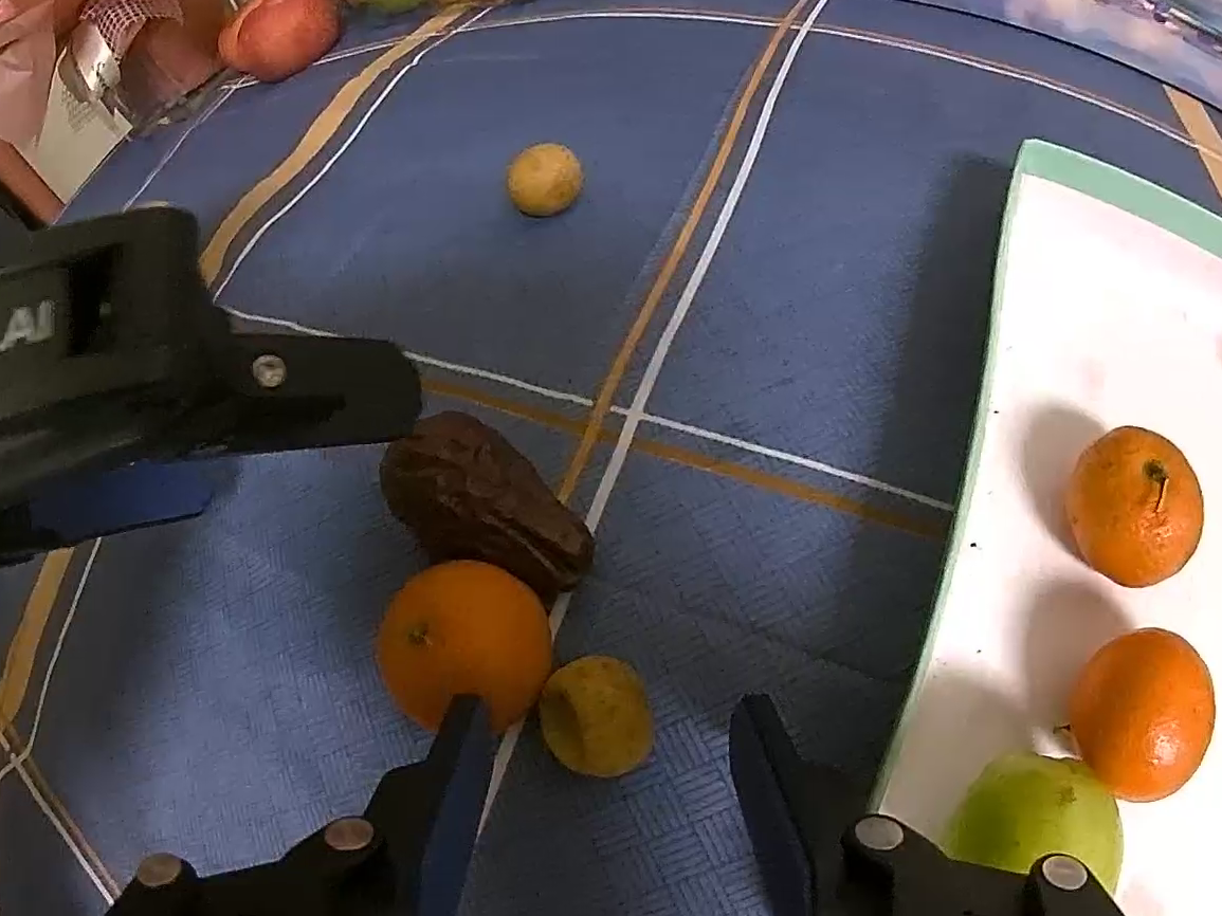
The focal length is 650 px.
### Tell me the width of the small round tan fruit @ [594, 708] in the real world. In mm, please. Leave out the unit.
23

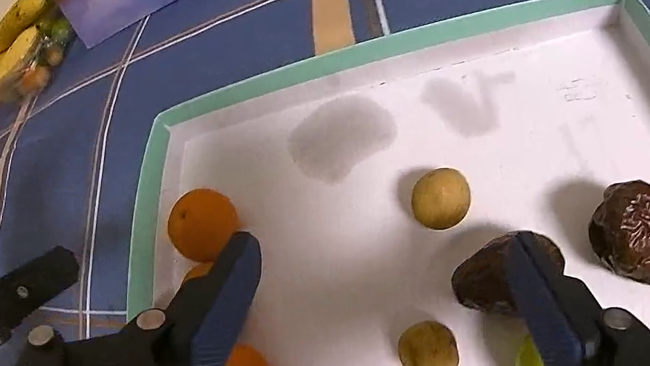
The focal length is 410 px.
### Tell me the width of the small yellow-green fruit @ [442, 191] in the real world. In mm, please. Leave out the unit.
25

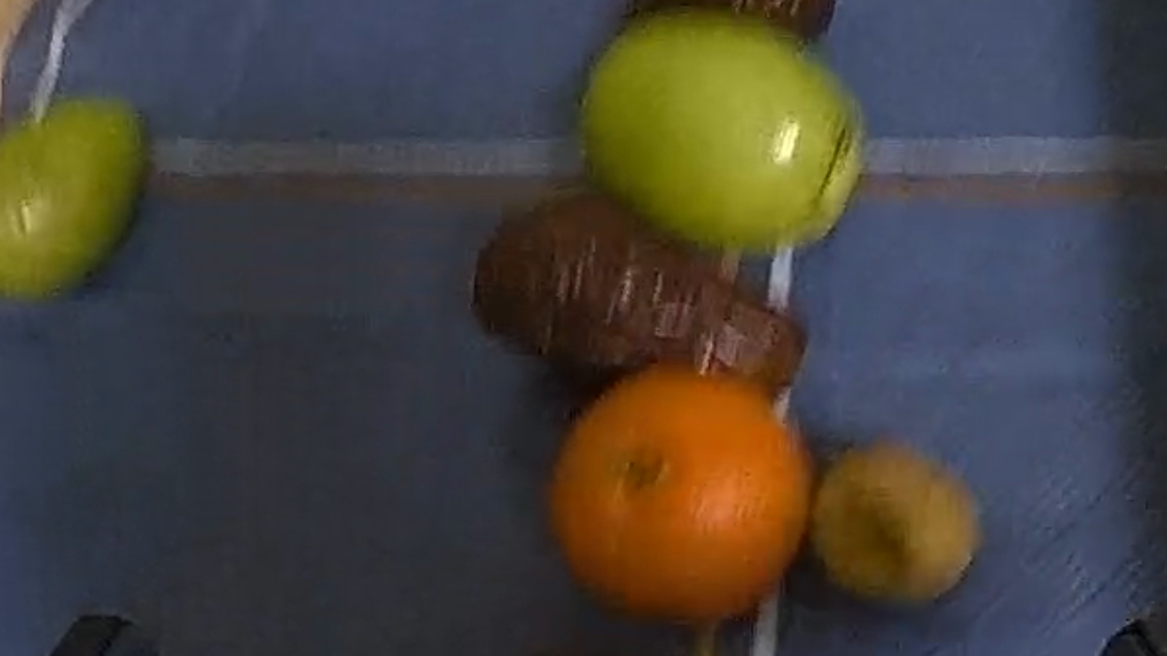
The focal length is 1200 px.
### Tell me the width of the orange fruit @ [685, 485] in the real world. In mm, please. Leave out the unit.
38

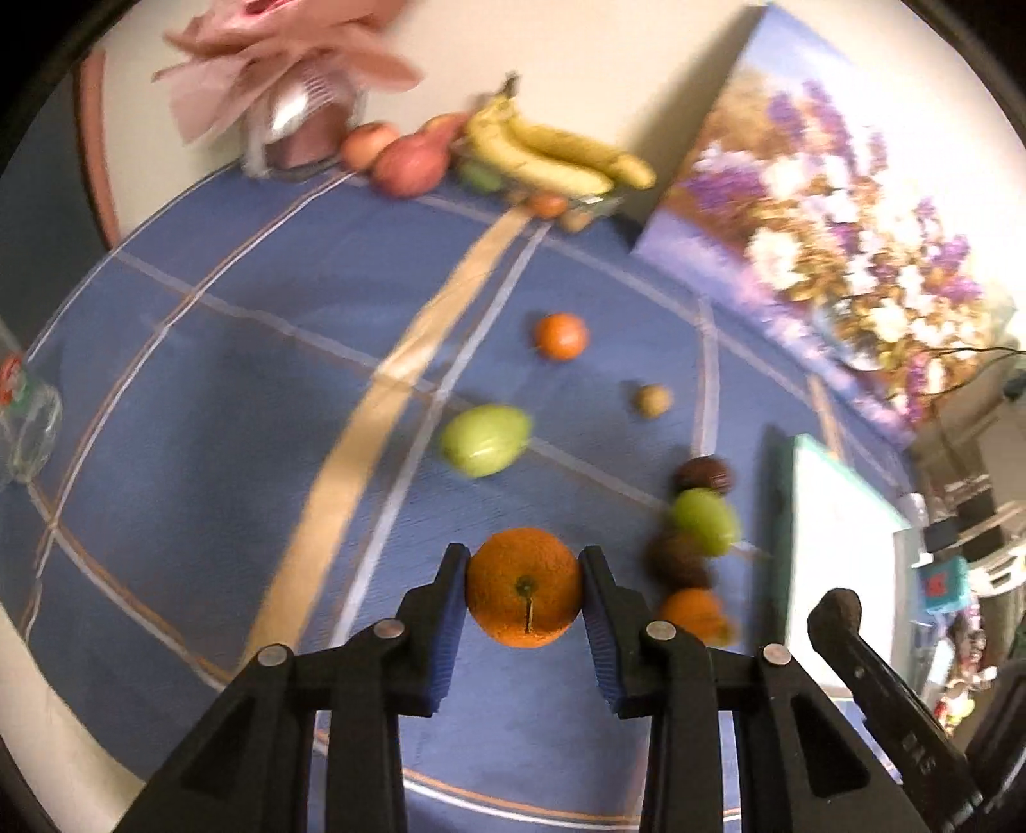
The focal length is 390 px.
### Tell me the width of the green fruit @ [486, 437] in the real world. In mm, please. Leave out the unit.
37

